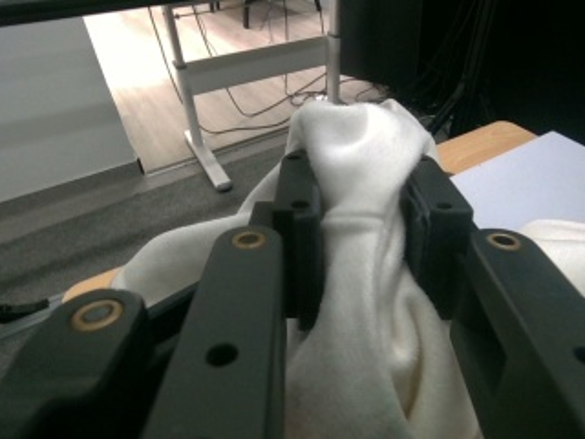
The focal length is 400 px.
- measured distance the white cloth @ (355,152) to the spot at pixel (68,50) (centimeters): 161
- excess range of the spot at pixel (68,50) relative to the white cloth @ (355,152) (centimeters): 130
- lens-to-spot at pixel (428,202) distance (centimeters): 9
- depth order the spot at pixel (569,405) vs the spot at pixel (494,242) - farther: spot at pixel (494,242)
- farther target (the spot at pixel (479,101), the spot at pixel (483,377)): spot at pixel (479,101)
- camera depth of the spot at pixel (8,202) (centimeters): 159
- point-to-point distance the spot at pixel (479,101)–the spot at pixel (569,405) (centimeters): 182
